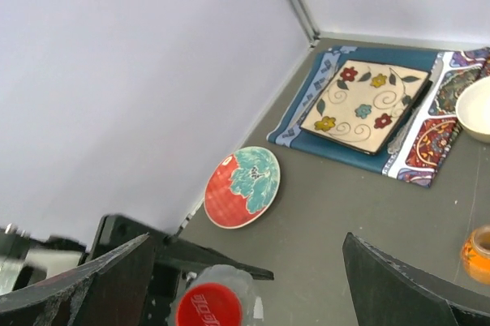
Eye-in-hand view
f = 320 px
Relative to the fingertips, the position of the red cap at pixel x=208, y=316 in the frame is lower.
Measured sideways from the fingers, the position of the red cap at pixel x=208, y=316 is 1.8 cm to the left.
